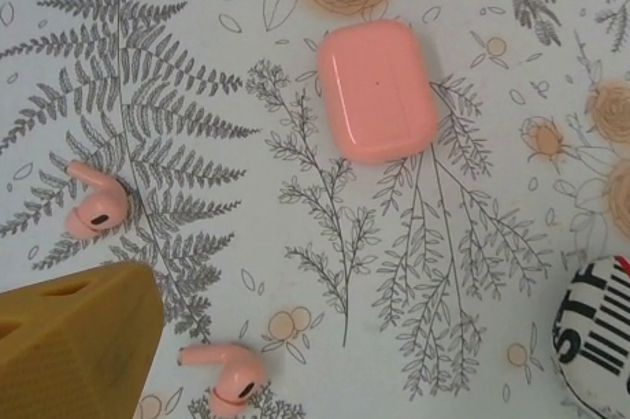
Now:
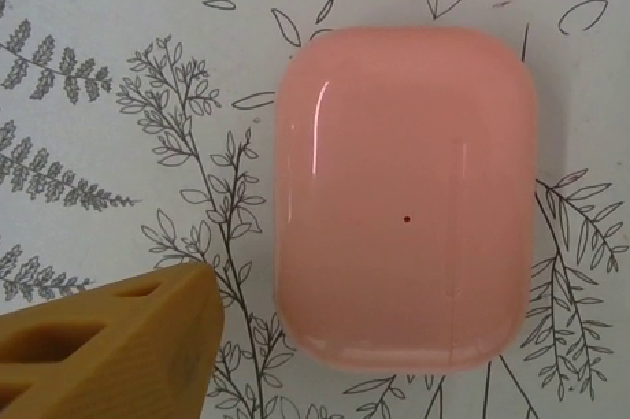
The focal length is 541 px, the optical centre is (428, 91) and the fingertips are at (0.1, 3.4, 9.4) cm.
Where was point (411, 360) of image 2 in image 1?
[395, 147]
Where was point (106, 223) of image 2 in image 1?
[248, 143]
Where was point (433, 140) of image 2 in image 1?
[379, 55]
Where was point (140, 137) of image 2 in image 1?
[258, 102]
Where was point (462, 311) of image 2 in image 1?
[409, 119]
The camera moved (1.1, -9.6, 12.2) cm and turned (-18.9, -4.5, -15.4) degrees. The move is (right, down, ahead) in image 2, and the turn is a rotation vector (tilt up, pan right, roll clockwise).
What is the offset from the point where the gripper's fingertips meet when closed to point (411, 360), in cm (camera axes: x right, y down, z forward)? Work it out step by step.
Match in image 1: (395, 147)
Lens distortion: small
Corrected for the turn = (395, 147) rotated by (18.9, 4.5, 15.4) degrees = (448, -37)
Disparity in y = -37 - 360 = -397 px
Pixels from centre = -37 - 91 = -128 px
Depth = (focal length · move down - pixels from centre · move ahead) / disparity = (541 · (-9.6) - (-128) · 12.2) / (-397) = (-5193.6 - (-1561.6)) / (-397) = -3632 / (-397) = 9.1 cm
Right of the camera = (x - centre x) · depth / focal length = (411 - 428) · 9.1 / 541 = -0.3 cm
Down from the camera = (y - centre y) · depth / focal length = (360 - 91) · 9.1 / 541 = 4.5 cm
Offset = (right, down, depth) - fingertips = (-0.3, 4.5, 9.1) - (0.1, 3.4, 9.4) = (-0.4, 1.1, -0.3) cm
If I closed now, would that point be between the fingertips? yes
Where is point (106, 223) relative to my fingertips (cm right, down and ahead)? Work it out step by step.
Match in image 1: (248, 143)
Lens distortion: small
Corrected for the turn = (248, 143) rotated by (18.9, 4.5, 15.4) degrees = (305, -81)
Disparity in y = -81 - 223 = -304 px
Pixels from centre = -81 - 91 = -172 px
Depth = (focal length · move down - pixels from centre · move ahead) / disparity = (541 · (-9.6) - (-172) · 12.2) / (-304) = (-5193.6 - (-2098.4)) / (-304) = -3095.2 / (-304) = 10.2 cm
Right of the camera = (x - centre x) · depth / focal length = (106 - 428) · 10.2 / 541 = -6.1 cm
Down from the camera = (y - centre y) · depth / focal length = (223 - 91) · 10.2 / 541 = 2.5 cm
Offset = (right, down, depth) - fingertips = (-6.1, 2.5, 10.2) - (0.1, 3.4, 9.4) = (-6.2, -0.9, 0.8) cm
If I closed now, would that point be between the fingertips? no
